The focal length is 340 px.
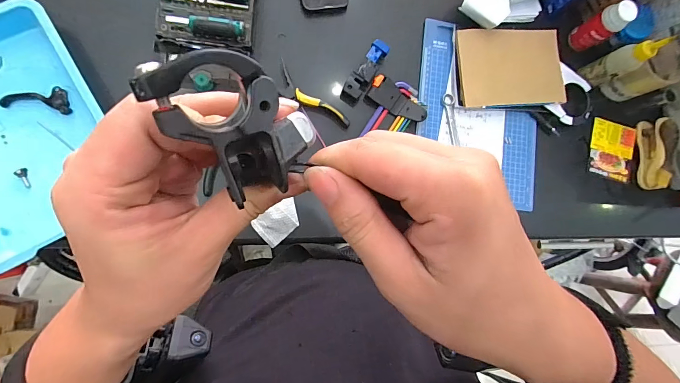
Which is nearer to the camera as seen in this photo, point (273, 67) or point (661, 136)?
point (273, 67)

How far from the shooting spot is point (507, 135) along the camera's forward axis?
59.8 cm

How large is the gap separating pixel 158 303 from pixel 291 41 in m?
0.500

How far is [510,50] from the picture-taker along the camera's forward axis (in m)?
0.558

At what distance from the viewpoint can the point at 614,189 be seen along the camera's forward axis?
25.59 inches

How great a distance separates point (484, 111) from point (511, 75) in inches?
2.94

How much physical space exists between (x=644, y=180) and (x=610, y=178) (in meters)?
0.061

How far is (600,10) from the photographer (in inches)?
23.05

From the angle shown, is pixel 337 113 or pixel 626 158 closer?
pixel 337 113

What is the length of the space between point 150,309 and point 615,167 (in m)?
0.766

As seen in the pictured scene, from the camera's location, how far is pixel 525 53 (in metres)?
0.570

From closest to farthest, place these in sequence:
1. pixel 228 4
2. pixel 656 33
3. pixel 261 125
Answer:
pixel 261 125 → pixel 228 4 → pixel 656 33

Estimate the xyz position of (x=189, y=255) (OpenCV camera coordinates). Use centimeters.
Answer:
(-6.8, 2.9, 15.2)

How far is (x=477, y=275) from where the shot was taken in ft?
0.406

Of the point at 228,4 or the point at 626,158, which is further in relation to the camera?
the point at 626,158

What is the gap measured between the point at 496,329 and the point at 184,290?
0.138 m

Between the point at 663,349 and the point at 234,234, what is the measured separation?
80.22 inches

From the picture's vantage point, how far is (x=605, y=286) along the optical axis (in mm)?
1476

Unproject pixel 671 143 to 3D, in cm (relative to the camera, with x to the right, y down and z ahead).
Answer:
(58.5, -8.5, 58.6)

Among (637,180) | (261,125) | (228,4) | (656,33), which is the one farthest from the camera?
(637,180)

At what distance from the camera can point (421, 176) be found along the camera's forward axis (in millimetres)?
124

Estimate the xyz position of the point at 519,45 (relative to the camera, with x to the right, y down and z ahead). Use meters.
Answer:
(0.301, -0.245, 0.559)

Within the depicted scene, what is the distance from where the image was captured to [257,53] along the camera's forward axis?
54.3 centimetres
